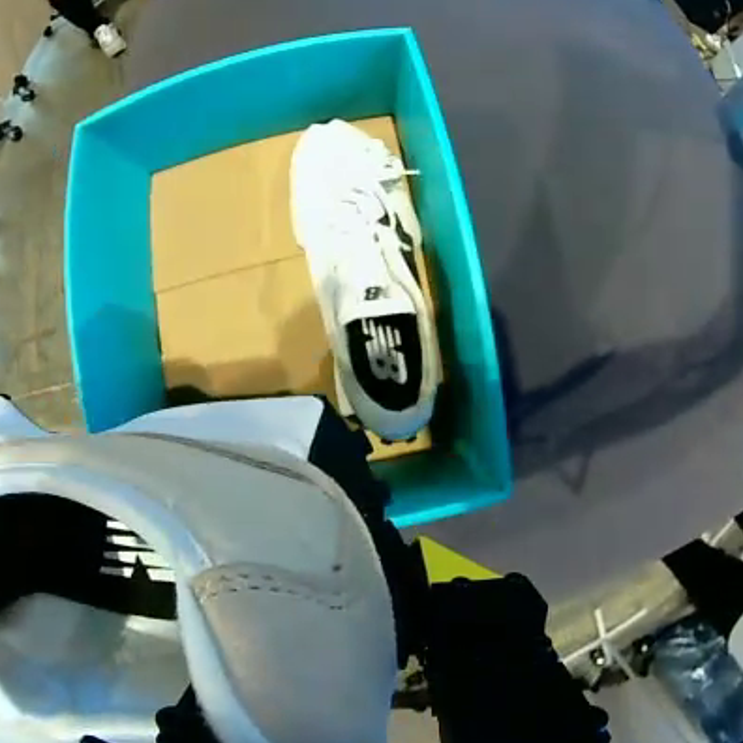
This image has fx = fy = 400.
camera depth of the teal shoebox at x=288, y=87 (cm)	27.1
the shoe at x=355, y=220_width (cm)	7.4
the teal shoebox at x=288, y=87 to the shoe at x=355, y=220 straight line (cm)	15.5
